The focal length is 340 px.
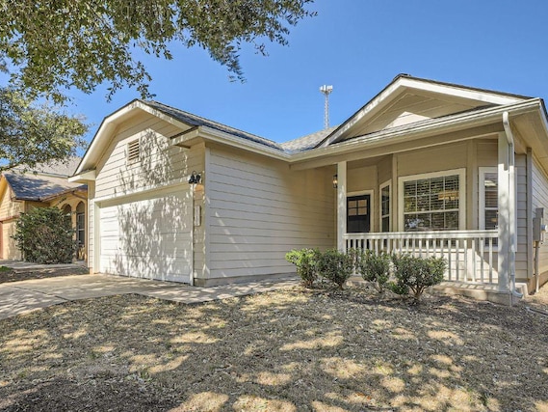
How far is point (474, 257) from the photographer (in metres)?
5.66

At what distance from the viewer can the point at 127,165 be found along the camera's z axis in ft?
30.5

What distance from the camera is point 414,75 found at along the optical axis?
7149mm

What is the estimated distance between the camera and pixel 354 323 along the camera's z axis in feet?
14.1

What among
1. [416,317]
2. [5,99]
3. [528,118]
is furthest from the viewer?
[5,99]

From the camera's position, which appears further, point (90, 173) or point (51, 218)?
point (51, 218)

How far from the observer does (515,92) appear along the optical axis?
5.75m

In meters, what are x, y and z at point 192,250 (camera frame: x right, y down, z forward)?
(-1.70, 0.92, 7.21)

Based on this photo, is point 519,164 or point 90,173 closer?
point 519,164

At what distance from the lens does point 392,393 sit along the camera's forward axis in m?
2.72

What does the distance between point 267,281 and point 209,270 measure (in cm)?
153

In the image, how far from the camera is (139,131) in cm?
893

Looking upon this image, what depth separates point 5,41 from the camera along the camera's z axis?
20.1 ft

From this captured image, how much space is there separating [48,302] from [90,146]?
17.9 feet

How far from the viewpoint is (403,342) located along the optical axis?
3.72 metres

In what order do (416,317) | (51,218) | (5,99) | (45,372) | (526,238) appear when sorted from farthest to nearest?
1. (51,218)
2. (5,99)
3. (526,238)
4. (416,317)
5. (45,372)

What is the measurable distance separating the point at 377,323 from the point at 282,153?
4.84 metres

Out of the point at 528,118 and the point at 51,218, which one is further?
the point at 51,218

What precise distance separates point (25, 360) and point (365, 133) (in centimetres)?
726

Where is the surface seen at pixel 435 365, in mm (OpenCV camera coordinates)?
(1521, 1494, 3180)

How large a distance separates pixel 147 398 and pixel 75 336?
2.03 m

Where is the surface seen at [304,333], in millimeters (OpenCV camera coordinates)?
(360, 1476, 3982)

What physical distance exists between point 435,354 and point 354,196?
6507 mm
